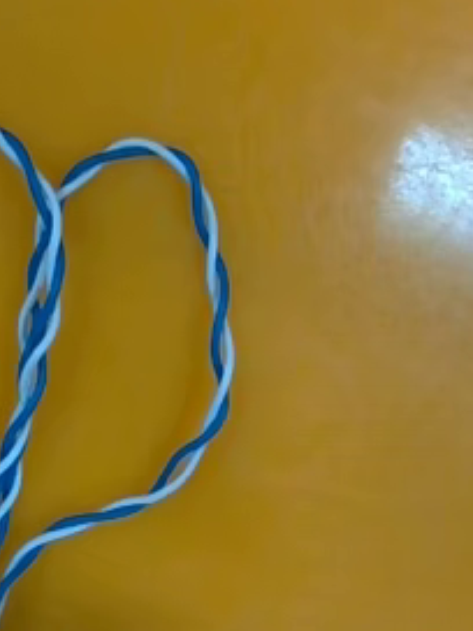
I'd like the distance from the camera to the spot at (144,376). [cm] Estimated at 11.9 cm.
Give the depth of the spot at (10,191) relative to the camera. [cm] It's about 11.1 cm away.
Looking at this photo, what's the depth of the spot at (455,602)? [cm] The depth is 13.4 cm.
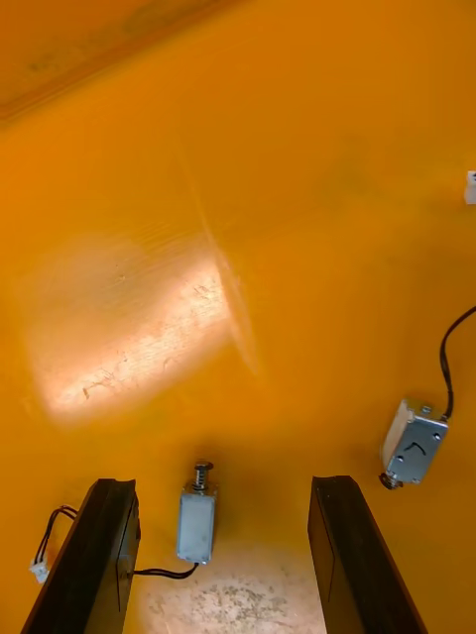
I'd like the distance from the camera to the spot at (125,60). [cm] Estimated at 12.8 cm.
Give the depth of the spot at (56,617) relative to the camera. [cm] It's about 6.3 cm away.
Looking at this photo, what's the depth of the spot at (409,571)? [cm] The depth is 11.9 cm.
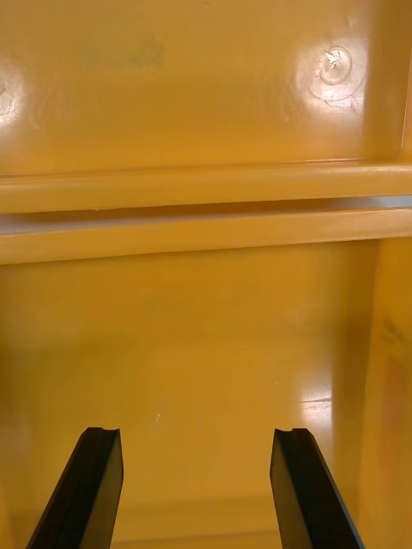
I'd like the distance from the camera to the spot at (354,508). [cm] Estimated at 29.8 cm.
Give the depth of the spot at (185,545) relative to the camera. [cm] It's about 29.4 cm away.
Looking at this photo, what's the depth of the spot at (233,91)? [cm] The depth is 20.7 cm.
